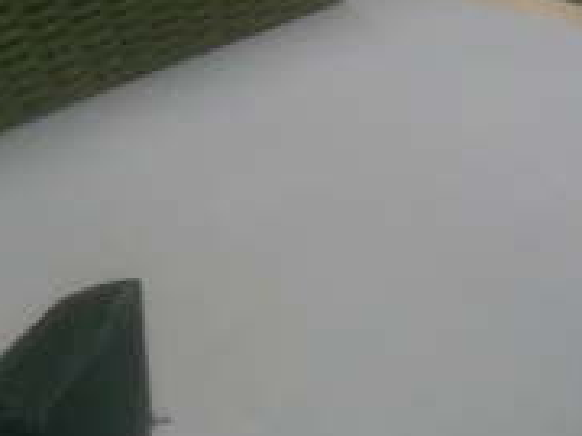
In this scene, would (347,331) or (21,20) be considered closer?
(347,331)

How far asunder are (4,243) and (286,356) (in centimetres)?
15.8

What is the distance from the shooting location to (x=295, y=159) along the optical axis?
14.94 inches

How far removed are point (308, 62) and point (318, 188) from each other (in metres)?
0.158

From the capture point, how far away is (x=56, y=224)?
0.347 metres

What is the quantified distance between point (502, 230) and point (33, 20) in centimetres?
28.9

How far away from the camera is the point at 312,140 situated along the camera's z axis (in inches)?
15.57

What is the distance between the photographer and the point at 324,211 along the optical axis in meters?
0.338

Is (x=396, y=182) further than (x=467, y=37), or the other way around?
(x=467, y=37)

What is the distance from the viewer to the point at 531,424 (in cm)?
22.7

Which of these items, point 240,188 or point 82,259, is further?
point 240,188

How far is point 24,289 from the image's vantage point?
0.308 m

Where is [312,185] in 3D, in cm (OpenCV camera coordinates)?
(1.1, -1.6, 35.8)

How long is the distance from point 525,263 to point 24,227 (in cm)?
23.5

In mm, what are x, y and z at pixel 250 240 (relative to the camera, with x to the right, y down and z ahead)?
(-18, 11, 323)

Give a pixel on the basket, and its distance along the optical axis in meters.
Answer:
(24, 1), 0.410 meters

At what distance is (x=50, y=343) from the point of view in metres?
0.079

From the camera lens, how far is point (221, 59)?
49.8 centimetres
